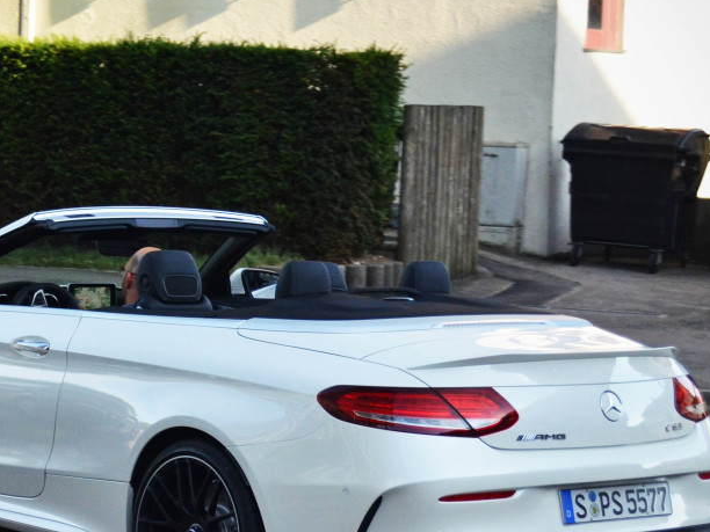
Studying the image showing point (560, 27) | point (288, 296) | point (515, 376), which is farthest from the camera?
point (560, 27)

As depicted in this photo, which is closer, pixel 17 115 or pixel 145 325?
pixel 145 325

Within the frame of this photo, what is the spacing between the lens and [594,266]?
767 inches

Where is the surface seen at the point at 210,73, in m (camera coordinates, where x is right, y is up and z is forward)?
(-1.58, 2.11, 17.43)

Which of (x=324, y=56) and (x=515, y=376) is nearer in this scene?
(x=515, y=376)

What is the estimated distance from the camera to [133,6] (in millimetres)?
22321

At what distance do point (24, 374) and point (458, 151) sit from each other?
1185 centimetres

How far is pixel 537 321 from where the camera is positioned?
544 cm

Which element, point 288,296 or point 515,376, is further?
point 288,296

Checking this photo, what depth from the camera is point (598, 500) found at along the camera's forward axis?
5021 mm

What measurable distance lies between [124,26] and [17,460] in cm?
1723

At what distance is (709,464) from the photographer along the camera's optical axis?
5373 mm

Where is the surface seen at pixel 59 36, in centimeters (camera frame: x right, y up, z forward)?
(-364, 284, 1953)

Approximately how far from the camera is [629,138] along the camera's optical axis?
18.6 m

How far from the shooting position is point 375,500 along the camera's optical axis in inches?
186

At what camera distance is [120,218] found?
616cm

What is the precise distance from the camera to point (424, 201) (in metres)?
17.2

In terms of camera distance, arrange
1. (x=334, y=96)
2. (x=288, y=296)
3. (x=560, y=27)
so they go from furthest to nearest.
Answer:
(x=560, y=27)
(x=334, y=96)
(x=288, y=296)

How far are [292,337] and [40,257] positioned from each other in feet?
5.70

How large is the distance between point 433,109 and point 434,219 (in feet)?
3.86

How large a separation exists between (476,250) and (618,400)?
1237cm

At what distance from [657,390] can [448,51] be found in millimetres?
15576

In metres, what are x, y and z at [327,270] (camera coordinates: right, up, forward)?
(-0.11, -0.02, 6.15)
